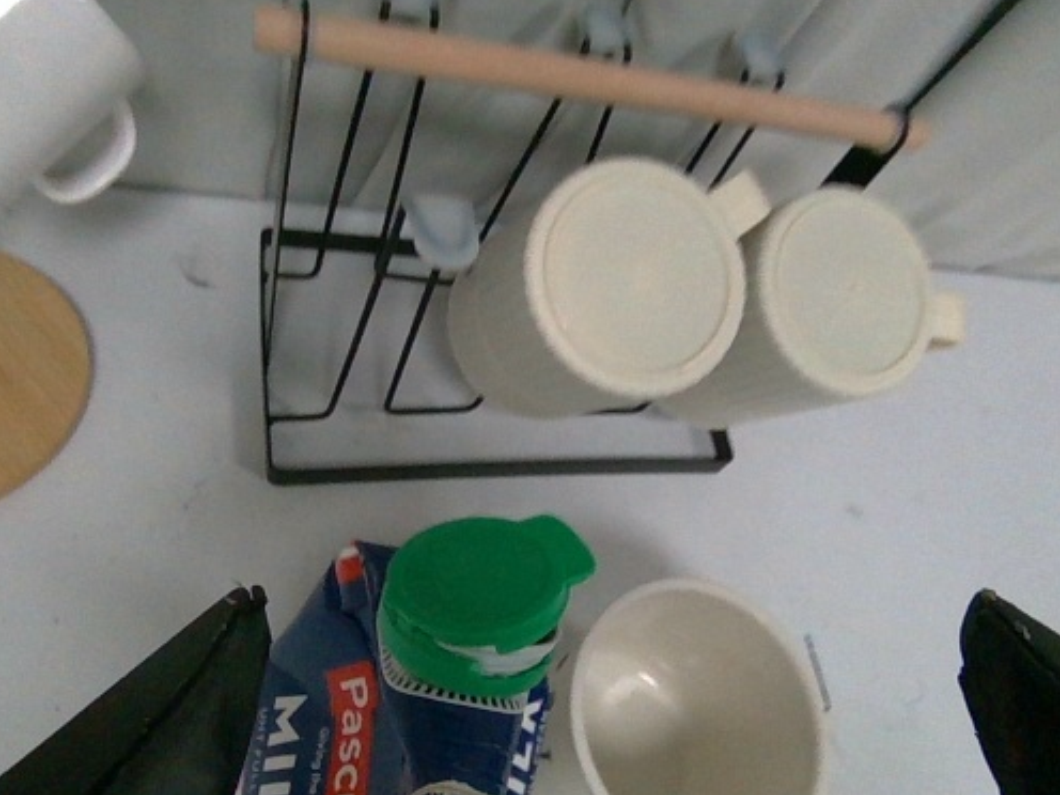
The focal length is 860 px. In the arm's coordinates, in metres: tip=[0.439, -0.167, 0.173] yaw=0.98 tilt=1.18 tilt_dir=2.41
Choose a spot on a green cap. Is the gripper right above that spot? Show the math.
Green cap: at (475, 595)
Going straight down, the gripper lands at: (480, 706)
Offset right in the picture ≈ -0.003 m
Offset up in the picture ≈ 0.016 m
Picture right, in the arm's axes = (cos(yaw), sin(yaw)) = (cos(0.98), sin(0.98)) = (0.557, 0.830)
Picture up, in the arm's axes = (-sin(yaw), cos(yaw)) = (-0.830, 0.557)
Move = offset right × picture right + offset up × picture up = -0.003 × (0.557, 0.830) + 0.016 × (-0.830, 0.557) = (-0.015, 0.006) m
New position = tip + move = (0.439, -0.167) + (-0.015, 0.006) = (0.424, -0.161) m
Length of the move = √((-0.015)² + 0.006²) = 0.016 m
Lined up (within 0.02 m)? 0.016 < 0.02, so yes
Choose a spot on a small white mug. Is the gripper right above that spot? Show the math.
Small white mug: at (843, 319)
Going straight down, the gripper lands at: (480, 706)
Offset right in the picture ≈ 0.131 m
Offset up in the picture ≈ 0.153 m
Picture right, in the arm's axes = (cos(yaw), sin(yaw)) = (cos(0.98), sin(0.98)) = (0.557, 0.830)
Picture up, in the arm's axes = (-sin(yaw), cos(yaw)) = (-0.830, 0.557)
Move = offset right × picture right + offset up × picture up = 0.131 × (0.557, 0.830) + 0.153 × (-0.830, 0.557) = (-0.054, 0.194) m
New position = tip + move = (0.439, -0.167) + (-0.054, 0.194) = (0.385, 0.027) m
Length of the move = √((-0.054)² + 0.194²) = 0.201 m
Lined up (within 0.02 m)? 0.201 ≥ 0.02, so no
